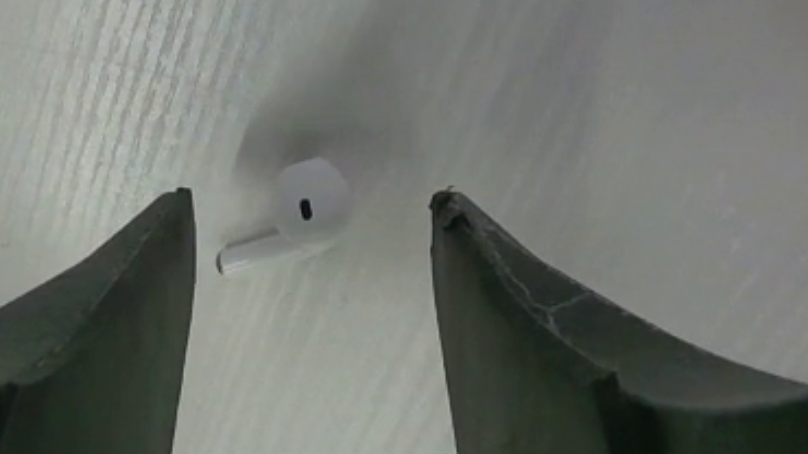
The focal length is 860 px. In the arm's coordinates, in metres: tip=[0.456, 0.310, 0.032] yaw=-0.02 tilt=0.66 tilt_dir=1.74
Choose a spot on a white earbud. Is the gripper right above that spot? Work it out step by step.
White earbud: at (311, 190)
Spot straight below the gripper: (324, 179)
Gap right in the image ≈ -0.003 m
Gap up in the image ≈ -0.003 m
Image right, in the arm's axes = (cos(yaw), sin(yaw)) = (cos(-0.02), sin(-0.02)) = (1.000, -0.020)
Image up, in the arm's axes = (-sin(yaw), cos(yaw)) = (0.020, 1.000)
Move = gap right · image right + gap up · image up = -0.003 · (1.000, -0.020) + (-0.003) · (0.020, 1.000) = (-0.003, -0.003) m
New position = tip + move = (0.456, 0.310) + (-0.003, -0.003) = (0.453, 0.307) m
Distance to move = √((-0.003)² + (-0.003)²) = 0.004 m
Lined up (within 0.02 m)? 0.004 < 0.02, so yes
